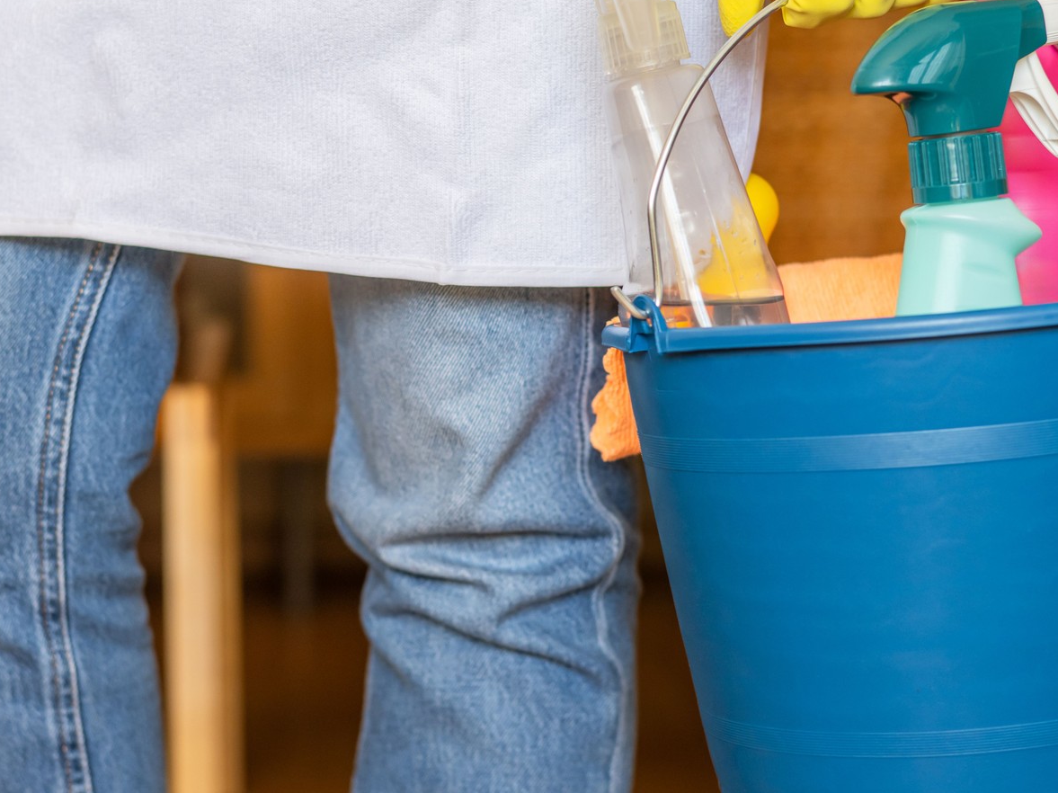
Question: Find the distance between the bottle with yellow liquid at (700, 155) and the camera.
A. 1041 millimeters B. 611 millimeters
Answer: A

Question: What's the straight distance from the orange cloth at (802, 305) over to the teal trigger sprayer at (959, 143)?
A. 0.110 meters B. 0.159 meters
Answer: B

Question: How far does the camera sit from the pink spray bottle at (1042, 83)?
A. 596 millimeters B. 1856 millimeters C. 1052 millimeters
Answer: C

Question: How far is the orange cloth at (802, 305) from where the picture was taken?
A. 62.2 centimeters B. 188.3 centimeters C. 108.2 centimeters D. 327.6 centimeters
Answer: C

